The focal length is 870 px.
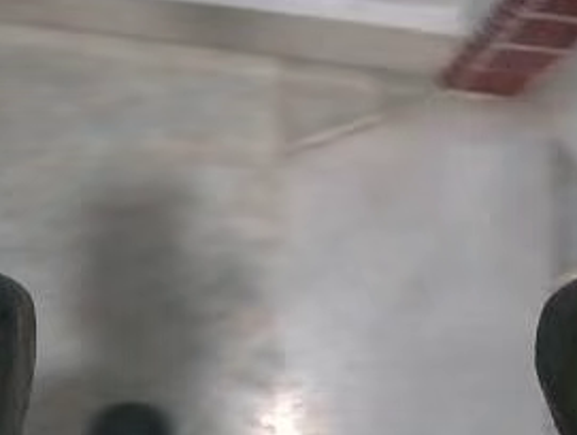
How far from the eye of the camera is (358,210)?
679 millimetres

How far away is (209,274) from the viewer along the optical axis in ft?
2.18

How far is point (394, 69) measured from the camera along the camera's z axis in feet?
2.26

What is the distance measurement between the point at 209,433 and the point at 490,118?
0.33 metres

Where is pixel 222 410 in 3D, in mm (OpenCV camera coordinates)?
(-50, 145, 647)

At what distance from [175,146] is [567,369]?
596 millimetres

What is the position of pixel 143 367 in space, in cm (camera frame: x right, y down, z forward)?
(-11.1, 11.4, 64.9)

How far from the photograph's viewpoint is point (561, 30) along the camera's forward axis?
0.56 meters

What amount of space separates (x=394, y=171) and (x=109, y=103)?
0.750 feet

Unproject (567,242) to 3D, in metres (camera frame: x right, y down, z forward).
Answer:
(0.212, 0.020, 0.687)

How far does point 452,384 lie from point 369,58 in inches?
10.03

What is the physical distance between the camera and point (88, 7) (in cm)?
63.3

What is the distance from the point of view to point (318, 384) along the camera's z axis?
655mm

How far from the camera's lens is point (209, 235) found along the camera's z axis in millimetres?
668

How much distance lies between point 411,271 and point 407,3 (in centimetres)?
19.9

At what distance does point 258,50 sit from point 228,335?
0.22 meters

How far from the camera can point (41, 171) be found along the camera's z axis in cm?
66.9

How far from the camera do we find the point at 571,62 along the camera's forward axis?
71.0 cm
